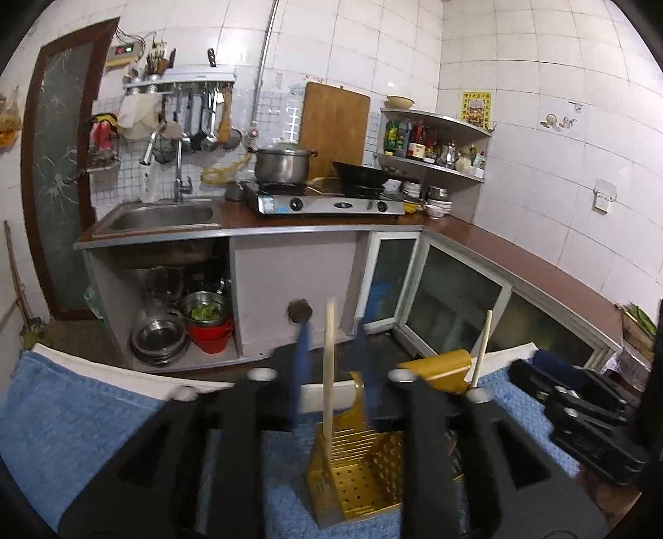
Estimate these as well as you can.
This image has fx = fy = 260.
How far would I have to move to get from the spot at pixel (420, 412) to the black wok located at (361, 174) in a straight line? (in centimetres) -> The direct distance between the spot at pixel (420, 412) and the black wok located at (361, 174) works out to 122.4 centimeters.
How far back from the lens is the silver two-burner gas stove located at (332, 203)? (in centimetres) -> From the lens, the silver two-burner gas stove located at (332, 203) is about 103.9 centimeters away.
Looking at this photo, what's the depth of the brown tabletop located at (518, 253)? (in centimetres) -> The z-distance from the camera to the brown tabletop located at (518, 253) is 109.4 centimeters.
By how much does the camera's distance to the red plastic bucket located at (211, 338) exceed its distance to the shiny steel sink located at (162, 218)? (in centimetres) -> The red plastic bucket located at (211, 338) is farther from the camera than the shiny steel sink located at (162, 218) by 16.6 centimeters.
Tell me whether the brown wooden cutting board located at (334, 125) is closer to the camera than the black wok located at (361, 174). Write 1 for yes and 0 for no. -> 0
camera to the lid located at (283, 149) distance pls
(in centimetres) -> From where the picture was taken, the lid located at (283, 149) is about 97.2 centimeters away.
